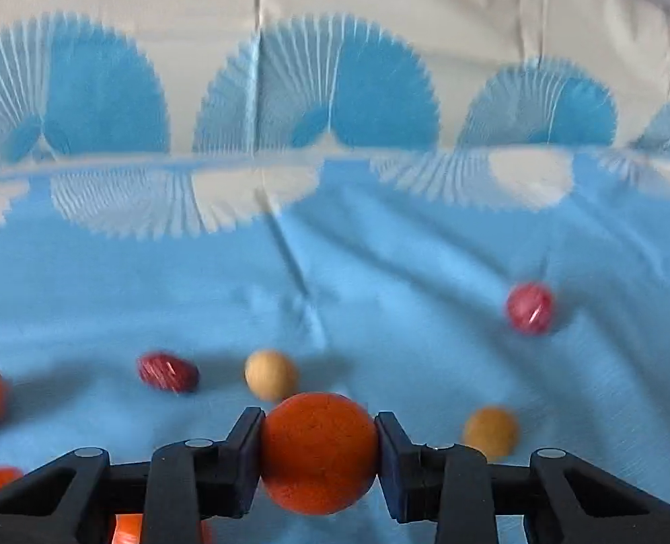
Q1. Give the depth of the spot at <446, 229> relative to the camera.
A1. 39.4 cm.

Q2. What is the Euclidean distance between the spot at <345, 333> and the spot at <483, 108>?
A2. 39.7 cm.

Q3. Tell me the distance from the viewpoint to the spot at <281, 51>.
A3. 47.7 cm.

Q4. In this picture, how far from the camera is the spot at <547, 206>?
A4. 45.1 cm.

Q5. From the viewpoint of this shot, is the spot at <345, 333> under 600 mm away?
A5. Yes.

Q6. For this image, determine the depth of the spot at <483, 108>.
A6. 55.9 cm.

